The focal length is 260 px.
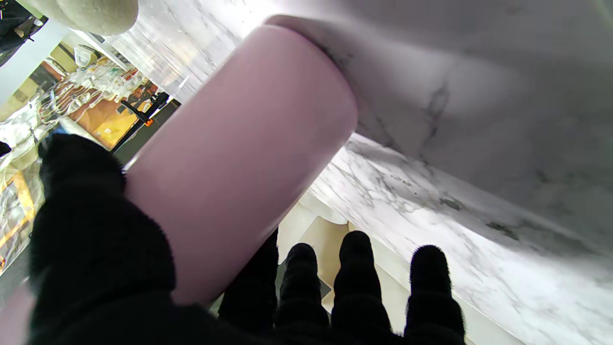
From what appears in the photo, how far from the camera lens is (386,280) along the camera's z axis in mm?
532

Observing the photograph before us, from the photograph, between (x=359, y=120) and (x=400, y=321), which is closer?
(x=359, y=120)

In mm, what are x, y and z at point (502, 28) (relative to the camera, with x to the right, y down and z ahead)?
(42, -32, 54)

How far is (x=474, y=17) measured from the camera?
56 millimetres

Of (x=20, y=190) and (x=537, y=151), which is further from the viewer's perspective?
(x=20, y=190)

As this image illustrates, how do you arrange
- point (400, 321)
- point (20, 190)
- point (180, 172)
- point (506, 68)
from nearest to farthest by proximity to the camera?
point (506, 68) → point (180, 172) → point (400, 321) → point (20, 190)

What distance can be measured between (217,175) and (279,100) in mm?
35

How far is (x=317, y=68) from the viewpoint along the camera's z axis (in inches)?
3.90

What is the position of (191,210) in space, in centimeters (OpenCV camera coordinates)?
(-3.6, 0.9, 8.6)

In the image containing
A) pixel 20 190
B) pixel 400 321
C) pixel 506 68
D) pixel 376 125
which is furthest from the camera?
pixel 20 190

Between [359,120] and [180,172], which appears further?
[359,120]

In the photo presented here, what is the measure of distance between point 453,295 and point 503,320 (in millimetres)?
75

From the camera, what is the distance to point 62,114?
1.635m

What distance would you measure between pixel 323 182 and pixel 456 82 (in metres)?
0.255

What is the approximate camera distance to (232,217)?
9.2 cm

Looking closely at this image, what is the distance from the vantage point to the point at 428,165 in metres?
0.120

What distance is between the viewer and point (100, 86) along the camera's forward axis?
164.5 cm

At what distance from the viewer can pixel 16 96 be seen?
2068 mm

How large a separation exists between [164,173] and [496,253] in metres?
0.175

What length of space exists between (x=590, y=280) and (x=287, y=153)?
0.450 ft

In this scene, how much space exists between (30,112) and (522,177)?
2.691 meters

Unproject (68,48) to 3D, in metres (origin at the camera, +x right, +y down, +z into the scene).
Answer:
(-2.022, -1.174, 2.242)

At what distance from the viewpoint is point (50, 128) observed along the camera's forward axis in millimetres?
1594
